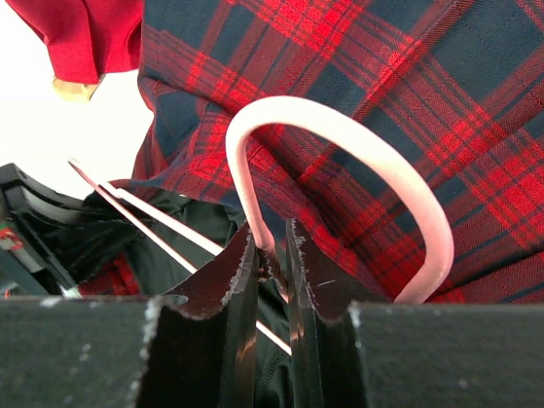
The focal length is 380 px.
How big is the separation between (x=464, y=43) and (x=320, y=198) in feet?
0.428

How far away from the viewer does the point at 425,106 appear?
22.1 centimetres

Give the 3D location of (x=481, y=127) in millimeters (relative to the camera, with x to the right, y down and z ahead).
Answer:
(120, -45, 213)

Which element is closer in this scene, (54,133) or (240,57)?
(240,57)

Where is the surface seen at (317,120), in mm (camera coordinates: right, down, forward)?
(10, -19, 84)

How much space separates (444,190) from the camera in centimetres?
22.9

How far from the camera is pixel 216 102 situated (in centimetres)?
30.1

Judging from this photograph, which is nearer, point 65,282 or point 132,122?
point 65,282

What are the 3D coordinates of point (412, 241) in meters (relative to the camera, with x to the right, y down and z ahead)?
(0.092, 0.023, 0.246)

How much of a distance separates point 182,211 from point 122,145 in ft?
0.494

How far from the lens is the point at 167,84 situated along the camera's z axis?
0.323 meters

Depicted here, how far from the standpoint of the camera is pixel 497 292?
222 mm

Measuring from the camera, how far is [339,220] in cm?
27.4

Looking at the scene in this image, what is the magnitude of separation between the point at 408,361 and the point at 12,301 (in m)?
0.040

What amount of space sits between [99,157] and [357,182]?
328 mm

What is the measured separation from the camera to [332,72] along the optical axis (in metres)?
0.247

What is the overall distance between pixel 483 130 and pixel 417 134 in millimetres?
35

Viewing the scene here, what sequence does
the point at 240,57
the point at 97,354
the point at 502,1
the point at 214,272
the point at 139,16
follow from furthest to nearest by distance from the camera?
the point at 139,16
the point at 240,57
the point at 502,1
the point at 214,272
the point at 97,354

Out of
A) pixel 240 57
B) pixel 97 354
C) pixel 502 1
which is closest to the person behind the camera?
pixel 97 354

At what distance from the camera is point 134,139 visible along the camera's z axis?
1.377 feet

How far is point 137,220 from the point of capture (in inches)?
12.69

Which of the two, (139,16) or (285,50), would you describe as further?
(139,16)
